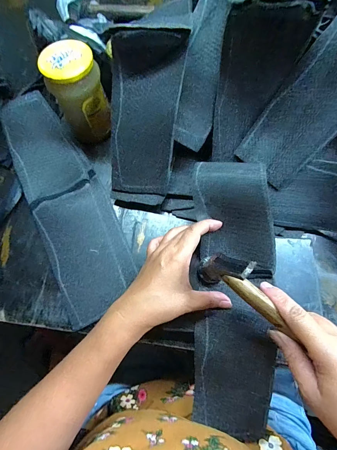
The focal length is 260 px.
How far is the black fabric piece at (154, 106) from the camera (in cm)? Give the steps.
Edges: (145, 30), (142, 201)
Real span ≈ 22.9 cm
Span in the image = √((145 − 142)² + (201 − 30)²) = 171 px
Depth = focal length × real span ÷ span in the image = 260 × 22.9 ÷ 171 = 34.8 cm
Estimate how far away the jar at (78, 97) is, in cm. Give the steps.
Edges: (57, 41), (101, 141)
Real span ≈ 16.7 cm
Span in the image = √((101 − 57)² + (141 − 41)²) = 109 px
Depth = focal length × real span ÷ span in the image = 260 × 16.7 ÷ 109 = 39.8 cm
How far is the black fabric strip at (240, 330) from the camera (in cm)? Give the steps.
Edges: (234, 162), (234, 438)
Real span ≈ 34.1 cm
Span in the image = 438 − 162 = 276 px
Depth = focal length × real span ÷ span in the image = 260 × 34.1 ÷ 276 = 32.1 cm
